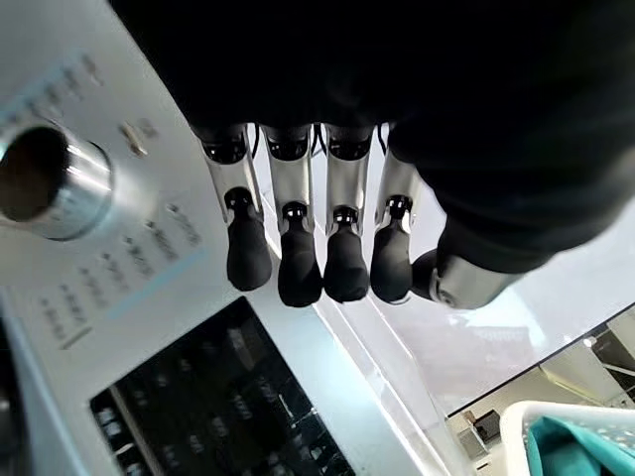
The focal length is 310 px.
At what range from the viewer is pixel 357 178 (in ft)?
0.417

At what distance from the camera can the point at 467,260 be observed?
0.089 meters

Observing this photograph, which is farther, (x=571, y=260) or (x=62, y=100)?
(x=571, y=260)

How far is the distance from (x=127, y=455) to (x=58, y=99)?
24.6cm

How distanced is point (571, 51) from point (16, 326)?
290mm

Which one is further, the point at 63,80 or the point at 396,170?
the point at 63,80

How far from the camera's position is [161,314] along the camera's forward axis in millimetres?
185

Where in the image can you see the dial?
(49, 183)

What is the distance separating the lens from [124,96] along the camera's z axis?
8.40 inches

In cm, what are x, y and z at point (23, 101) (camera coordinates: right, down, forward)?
(-22.1, -11.6, 22.7)

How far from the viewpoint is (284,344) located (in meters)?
0.173

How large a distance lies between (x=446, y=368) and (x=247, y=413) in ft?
1.940

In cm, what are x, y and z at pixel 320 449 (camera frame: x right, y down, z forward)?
(0.0, 10.2, 16.3)

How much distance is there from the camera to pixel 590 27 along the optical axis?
3.8 centimetres

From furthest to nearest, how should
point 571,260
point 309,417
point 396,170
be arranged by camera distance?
1. point 571,260
2. point 309,417
3. point 396,170

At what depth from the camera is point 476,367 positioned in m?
0.644

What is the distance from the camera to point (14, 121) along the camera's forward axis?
226 mm

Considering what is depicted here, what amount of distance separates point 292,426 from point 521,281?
657 mm
